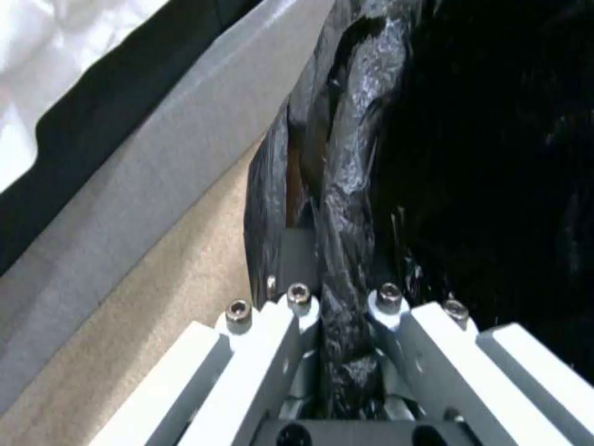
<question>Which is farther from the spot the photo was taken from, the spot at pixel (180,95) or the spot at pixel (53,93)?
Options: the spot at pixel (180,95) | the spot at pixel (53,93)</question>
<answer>the spot at pixel (180,95)</answer>
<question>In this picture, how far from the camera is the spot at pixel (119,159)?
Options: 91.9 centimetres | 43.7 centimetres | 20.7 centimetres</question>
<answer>43.7 centimetres</answer>
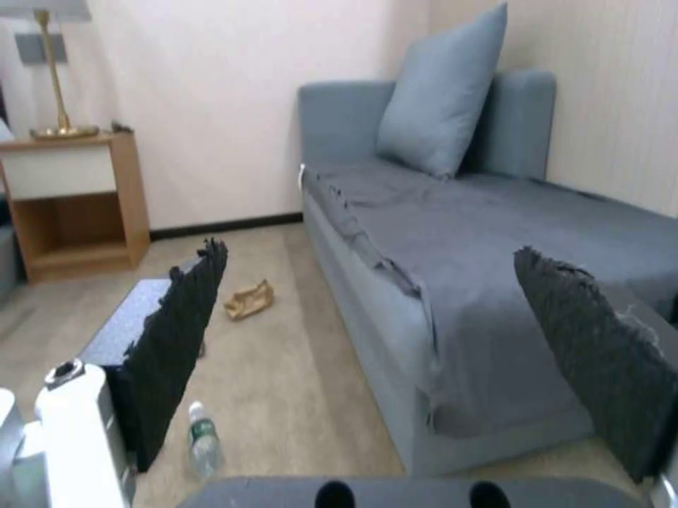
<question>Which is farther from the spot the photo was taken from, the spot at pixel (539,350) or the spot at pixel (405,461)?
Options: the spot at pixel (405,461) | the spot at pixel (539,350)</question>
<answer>the spot at pixel (405,461)</answer>
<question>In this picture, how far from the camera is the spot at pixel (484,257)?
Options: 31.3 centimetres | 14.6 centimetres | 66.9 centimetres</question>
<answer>66.9 centimetres</answer>
